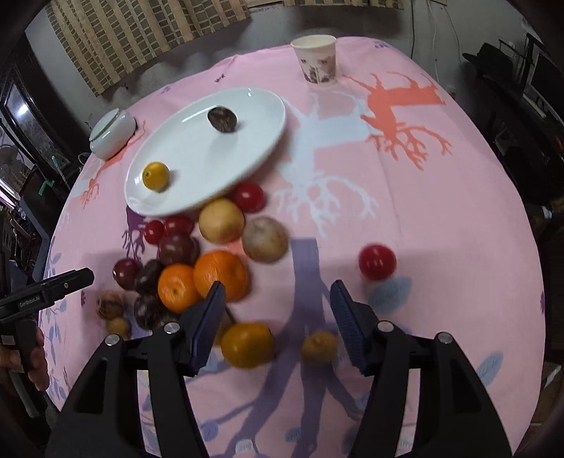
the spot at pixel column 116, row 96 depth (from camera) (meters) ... 0.80
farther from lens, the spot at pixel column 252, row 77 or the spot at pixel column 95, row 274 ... spot at pixel column 252, row 77
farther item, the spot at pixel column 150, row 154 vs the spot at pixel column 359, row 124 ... spot at pixel column 150, row 154
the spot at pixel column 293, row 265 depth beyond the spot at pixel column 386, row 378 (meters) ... 0.14
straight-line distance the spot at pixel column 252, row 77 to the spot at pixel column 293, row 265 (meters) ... 0.39
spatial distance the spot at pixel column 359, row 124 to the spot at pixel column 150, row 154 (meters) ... 0.33
